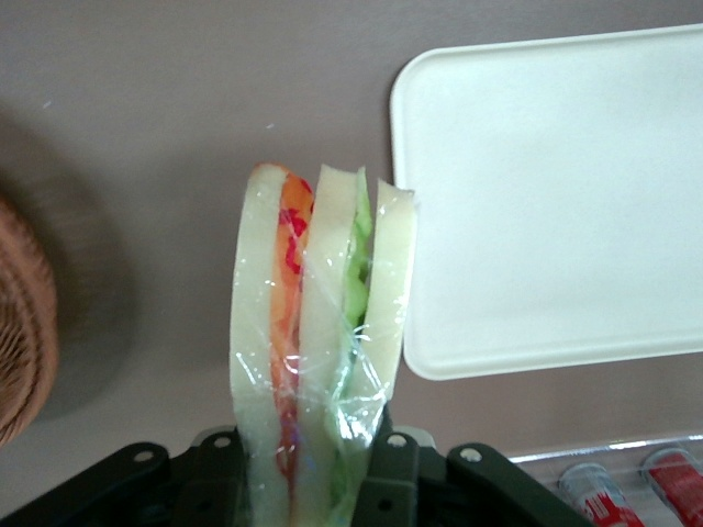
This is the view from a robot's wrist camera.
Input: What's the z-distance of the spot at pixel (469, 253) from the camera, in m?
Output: 0.346
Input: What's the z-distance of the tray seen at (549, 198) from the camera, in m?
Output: 0.332
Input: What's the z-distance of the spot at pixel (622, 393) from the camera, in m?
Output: 0.415
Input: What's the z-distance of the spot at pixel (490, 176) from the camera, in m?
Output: 0.323
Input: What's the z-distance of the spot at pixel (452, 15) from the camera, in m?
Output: 0.282
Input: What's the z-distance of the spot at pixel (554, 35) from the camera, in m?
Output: 0.289
